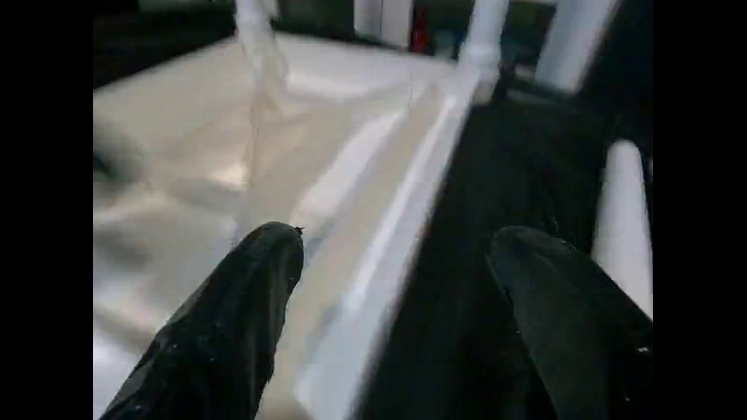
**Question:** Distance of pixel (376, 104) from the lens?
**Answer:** 16.2 inches

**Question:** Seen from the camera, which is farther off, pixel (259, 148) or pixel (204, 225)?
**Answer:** Pixel (259, 148)

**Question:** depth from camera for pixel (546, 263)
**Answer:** 2.9 inches

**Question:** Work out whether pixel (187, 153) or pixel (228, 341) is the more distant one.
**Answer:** Pixel (187, 153)

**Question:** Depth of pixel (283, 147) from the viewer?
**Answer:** 13.6 inches

